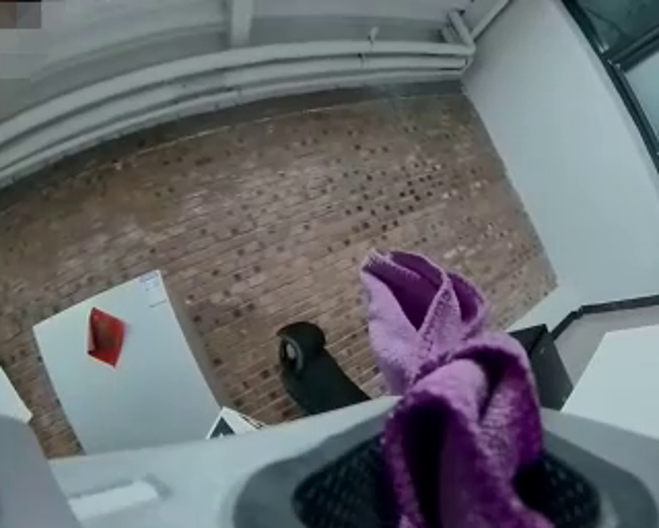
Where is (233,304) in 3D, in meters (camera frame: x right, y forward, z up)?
(-0.504, 1.720, -0.207)

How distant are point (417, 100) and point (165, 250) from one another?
6.766ft

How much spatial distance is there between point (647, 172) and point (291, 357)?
231.1cm

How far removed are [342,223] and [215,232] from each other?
2.372 ft

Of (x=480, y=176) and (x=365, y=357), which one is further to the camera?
(x=480, y=176)

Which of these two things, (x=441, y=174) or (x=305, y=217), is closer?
(x=305, y=217)

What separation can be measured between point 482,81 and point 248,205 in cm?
213.3

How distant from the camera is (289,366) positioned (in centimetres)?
122.5

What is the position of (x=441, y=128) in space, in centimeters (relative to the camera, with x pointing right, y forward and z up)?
(84.5, 227.8, 110.7)

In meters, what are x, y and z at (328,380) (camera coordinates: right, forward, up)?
(-0.022, 1.299, -0.479)

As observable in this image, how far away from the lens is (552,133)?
69.68 inches

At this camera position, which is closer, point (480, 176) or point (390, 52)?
point (390, 52)

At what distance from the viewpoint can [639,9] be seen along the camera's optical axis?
1.00 meters

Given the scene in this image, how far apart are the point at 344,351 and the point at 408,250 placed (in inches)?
29.75

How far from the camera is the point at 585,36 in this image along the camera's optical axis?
139.3cm

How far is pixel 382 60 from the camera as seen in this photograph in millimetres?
1931

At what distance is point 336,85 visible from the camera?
6.942ft

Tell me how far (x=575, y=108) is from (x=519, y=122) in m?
0.51

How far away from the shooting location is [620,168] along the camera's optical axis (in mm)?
1371

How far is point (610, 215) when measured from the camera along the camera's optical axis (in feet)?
5.09

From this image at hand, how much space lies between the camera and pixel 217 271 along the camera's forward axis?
1.74 meters
